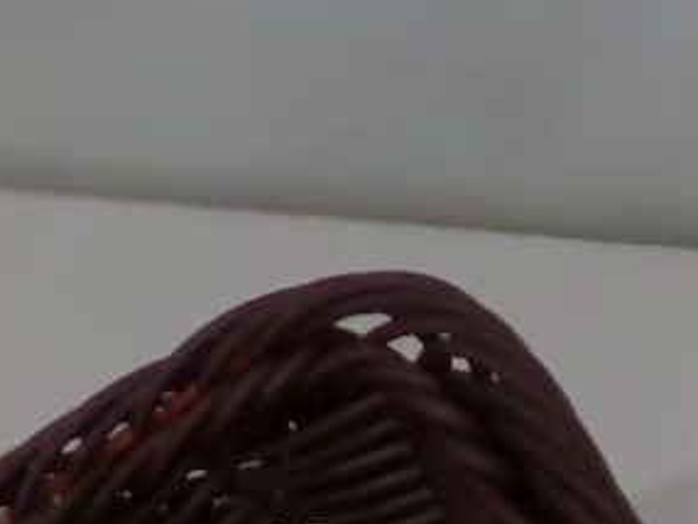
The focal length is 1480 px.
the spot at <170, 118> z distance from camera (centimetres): 46.2
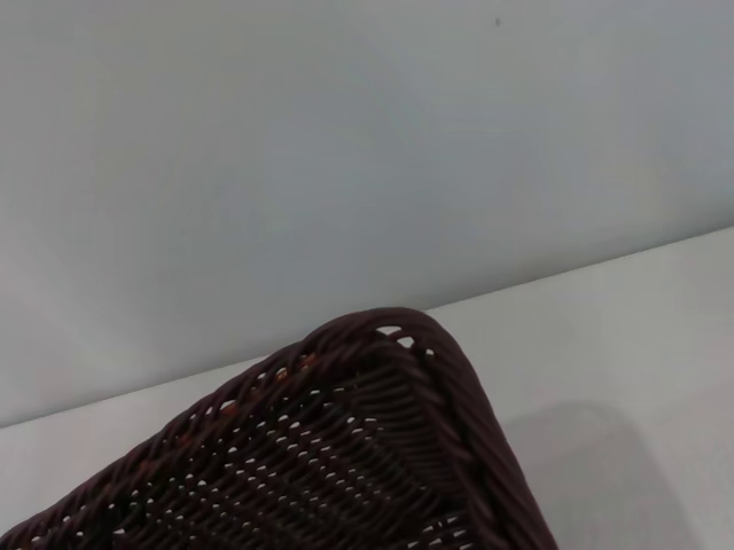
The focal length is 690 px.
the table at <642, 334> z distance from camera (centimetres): 36.7
